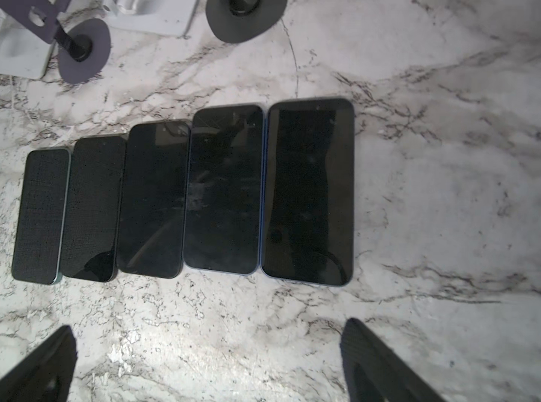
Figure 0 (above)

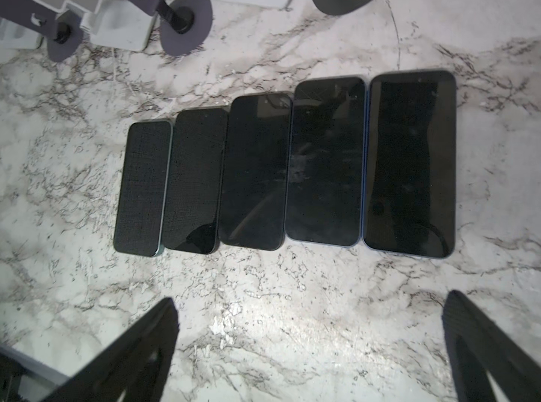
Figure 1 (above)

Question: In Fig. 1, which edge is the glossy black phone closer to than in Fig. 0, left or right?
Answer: right

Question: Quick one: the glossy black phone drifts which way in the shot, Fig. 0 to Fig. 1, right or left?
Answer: right

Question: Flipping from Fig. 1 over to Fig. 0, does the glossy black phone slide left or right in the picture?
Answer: left

